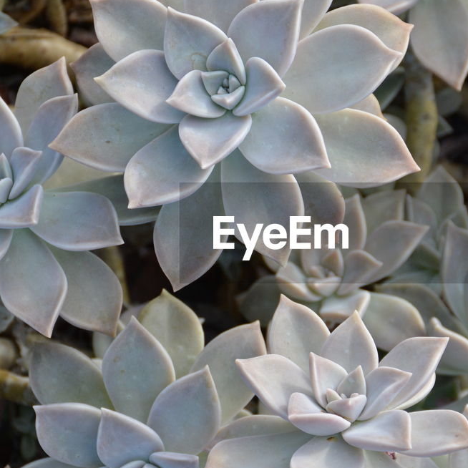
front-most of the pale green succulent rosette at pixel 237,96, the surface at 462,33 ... pale green succulent rosette at pixel 237,96
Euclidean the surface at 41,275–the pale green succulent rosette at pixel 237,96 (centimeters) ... 7.3
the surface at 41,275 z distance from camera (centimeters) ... 37.0
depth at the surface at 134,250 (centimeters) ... 53.3
